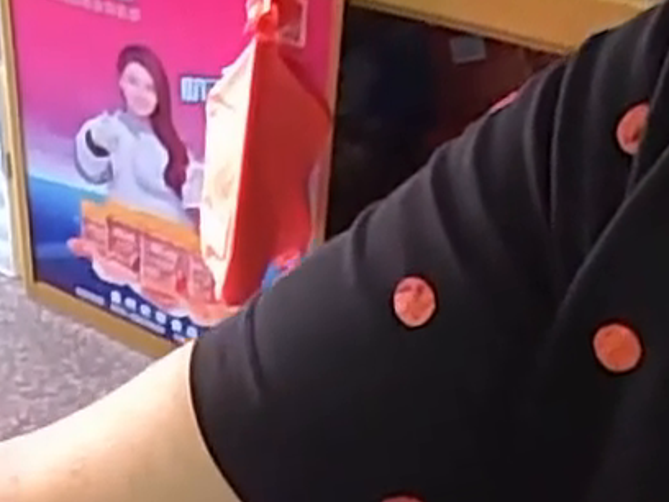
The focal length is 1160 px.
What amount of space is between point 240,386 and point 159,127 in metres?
1.410

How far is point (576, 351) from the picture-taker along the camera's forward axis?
229mm

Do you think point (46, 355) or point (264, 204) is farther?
point (46, 355)

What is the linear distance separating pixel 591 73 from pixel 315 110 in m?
1.295

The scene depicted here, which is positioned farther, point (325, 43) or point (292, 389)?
point (325, 43)

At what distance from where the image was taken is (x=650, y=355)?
0.733ft

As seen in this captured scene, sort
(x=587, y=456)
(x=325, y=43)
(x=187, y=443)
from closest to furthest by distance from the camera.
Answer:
(x=587, y=456) < (x=187, y=443) < (x=325, y=43)

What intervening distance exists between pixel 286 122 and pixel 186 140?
21.2 centimetres

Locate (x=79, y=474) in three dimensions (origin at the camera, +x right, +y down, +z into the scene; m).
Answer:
(-0.062, 0.055, 0.277)

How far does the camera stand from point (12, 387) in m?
1.817

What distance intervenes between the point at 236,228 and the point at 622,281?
1.335 m

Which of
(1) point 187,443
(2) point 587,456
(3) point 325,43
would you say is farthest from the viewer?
(3) point 325,43

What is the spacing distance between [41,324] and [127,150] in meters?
0.426

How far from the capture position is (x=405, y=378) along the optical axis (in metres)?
0.246

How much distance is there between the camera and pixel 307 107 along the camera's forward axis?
152.1 centimetres

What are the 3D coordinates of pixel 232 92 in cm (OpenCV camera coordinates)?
(-13.6, -21.0, 154.2)

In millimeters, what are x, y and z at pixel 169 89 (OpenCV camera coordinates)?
(-238, -235, 1672)

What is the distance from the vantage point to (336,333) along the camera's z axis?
0.253 meters

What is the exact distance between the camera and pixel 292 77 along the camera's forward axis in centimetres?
147.7

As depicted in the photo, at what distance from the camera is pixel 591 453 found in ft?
0.771

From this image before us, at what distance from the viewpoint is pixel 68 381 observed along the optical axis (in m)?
1.852

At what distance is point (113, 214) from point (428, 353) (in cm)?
165.2

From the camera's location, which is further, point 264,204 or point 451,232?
point 264,204
